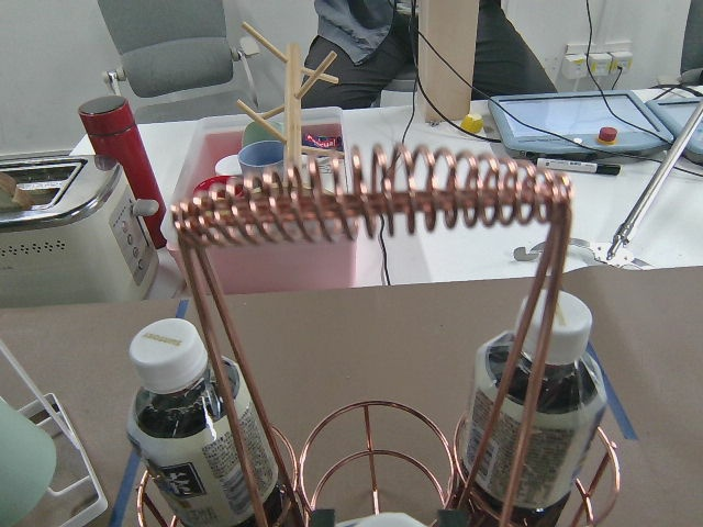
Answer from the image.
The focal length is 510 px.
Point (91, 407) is 0 cm above the table.
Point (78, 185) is 8 cm above the table.
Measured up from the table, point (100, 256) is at 2 cm.
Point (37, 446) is 10 cm above the table.
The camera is 38 cm above the table.
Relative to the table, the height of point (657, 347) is 0 cm.
